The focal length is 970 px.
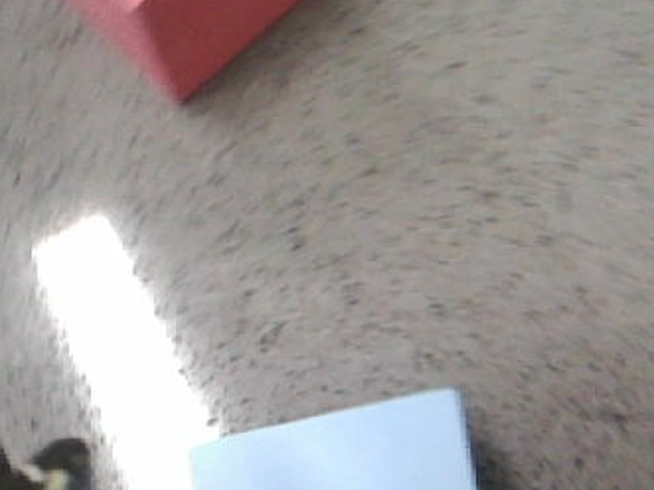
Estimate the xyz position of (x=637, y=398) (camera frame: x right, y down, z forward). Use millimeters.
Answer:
(84, 42, 261)

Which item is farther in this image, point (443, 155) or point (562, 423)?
point (443, 155)

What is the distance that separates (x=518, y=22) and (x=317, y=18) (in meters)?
0.06

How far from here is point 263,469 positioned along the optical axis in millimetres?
201

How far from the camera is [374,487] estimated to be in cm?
19.9

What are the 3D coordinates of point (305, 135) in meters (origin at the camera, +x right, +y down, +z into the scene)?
(-0.006, -0.032, 0.286)

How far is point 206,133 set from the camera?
28.7 centimetres

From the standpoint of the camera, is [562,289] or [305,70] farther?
[305,70]

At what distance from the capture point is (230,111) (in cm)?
28.9

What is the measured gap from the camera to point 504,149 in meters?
0.28

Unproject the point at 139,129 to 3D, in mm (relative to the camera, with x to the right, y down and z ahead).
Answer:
(-55, -34, 288)

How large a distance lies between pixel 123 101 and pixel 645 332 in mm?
164

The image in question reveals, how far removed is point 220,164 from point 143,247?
0.03m

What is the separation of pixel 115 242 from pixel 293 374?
63 mm

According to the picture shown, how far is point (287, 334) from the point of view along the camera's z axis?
0.889 feet

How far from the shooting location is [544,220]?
0.907ft

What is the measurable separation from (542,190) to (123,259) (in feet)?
0.40

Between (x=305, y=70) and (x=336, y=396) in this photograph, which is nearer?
(x=336, y=396)

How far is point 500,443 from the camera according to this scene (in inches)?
10.23

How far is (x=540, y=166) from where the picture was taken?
0.28m

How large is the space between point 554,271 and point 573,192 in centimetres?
2.5
